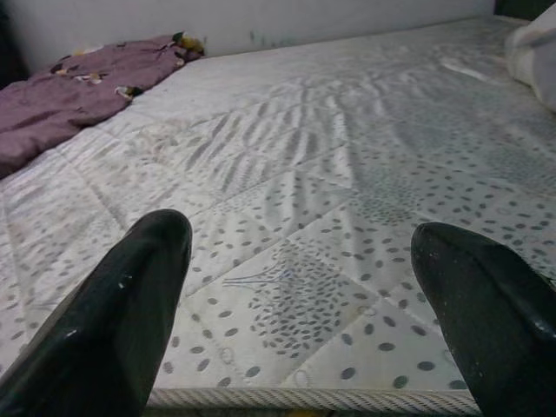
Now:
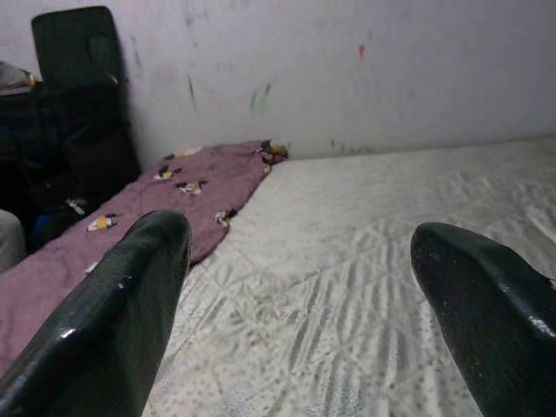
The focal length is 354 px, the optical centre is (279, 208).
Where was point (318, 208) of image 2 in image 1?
[233, 79]
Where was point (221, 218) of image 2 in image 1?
[122, 92]
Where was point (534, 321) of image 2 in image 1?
on the gripper
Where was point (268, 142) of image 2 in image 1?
[180, 33]
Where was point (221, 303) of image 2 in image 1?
[112, 145]
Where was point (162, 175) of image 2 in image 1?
[54, 72]
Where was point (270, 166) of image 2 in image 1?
[184, 62]
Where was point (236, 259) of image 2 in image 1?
[136, 117]
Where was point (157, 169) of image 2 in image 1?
[49, 69]
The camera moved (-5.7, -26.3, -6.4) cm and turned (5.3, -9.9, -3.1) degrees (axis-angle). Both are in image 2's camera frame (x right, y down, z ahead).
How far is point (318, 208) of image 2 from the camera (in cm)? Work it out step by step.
In image 1: (233, 79)
Lens distortion: small
With the camera's turn undone = (233, 79) rotated by (-5.3, 9.9, 3.1) degrees = (301, 115)
Disparity in y = 115 − 208 = -93 px
Pixels from centre = 115 − 208 = -93 px
Depth = (focal length × move down − pixels from centre × move ahead) / disparity = (354 × (-26.3) − (-93) × (-6.4)) / (-93) = (-9310.2 − 595.2) / (-93) = -9905.4 / (-93) = 106.5 cm
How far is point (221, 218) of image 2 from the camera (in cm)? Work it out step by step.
In image 1: (122, 92)
Lens distortion: small
With the camera's turn undone = (122, 92) rotated by (-5.3, 9.9, 3.1) degrees = (199, 127)
Disparity in y = 127 − 218 = -91 px
Pixels from centre = 127 − 208 = -81 px
Depth = (focal length × move down − pixels from centre × move ahead) / disparity = (354 × (-26.3) − (-81) × (-6.4)) / (-91) = (-9310.2 − 518.4) / (-91) = -9828.6 / (-91) = 108.0 cm
